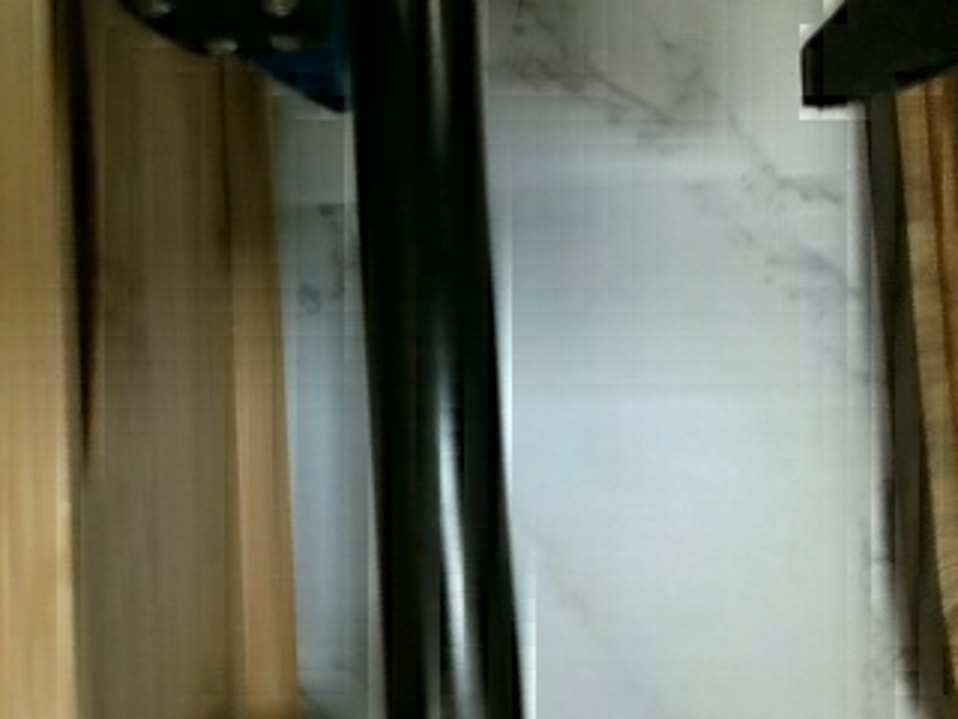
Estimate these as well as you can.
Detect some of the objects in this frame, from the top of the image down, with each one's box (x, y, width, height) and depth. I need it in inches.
- black metal pole: [350, 0, 171, 719], 5.3 in
- light wooden board: [81, 0, 218, 719], 6.2 in

